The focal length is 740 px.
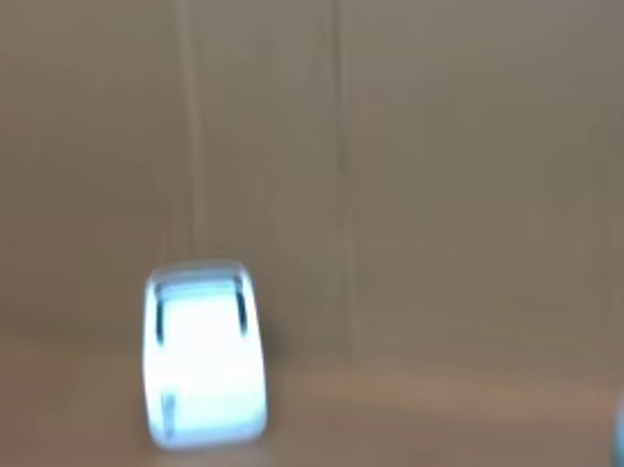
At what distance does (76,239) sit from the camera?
2.416 ft

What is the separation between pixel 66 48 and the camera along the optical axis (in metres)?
0.679

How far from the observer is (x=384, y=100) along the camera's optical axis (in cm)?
60.3

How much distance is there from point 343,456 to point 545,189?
0.850 feet

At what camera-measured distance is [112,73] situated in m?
0.671

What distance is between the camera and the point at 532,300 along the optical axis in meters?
0.613

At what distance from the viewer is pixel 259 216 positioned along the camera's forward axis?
2.188 feet

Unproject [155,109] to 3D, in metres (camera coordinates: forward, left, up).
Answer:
(0.669, 0.144, 0.114)

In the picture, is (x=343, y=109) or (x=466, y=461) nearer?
(x=466, y=461)

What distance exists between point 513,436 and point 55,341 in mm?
460

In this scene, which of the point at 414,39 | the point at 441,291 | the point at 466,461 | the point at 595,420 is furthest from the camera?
the point at 441,291

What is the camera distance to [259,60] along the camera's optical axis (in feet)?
2.050

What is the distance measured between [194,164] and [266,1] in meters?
0.161

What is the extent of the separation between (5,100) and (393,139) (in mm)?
389

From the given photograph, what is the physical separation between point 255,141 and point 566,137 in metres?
0.258

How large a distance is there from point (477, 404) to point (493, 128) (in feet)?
0.711

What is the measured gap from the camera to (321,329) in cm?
68.0

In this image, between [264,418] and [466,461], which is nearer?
[466,461]

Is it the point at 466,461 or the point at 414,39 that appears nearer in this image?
the point at 466,461

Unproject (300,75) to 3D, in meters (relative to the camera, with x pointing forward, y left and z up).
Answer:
(0.618, 0.010, 0.133)

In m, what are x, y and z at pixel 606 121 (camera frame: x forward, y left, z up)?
(0.556, -0.221, 0.085)

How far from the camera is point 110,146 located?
69.4 cm

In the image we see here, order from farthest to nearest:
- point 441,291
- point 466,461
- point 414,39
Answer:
point 441,291
point 414,39
point 466,461
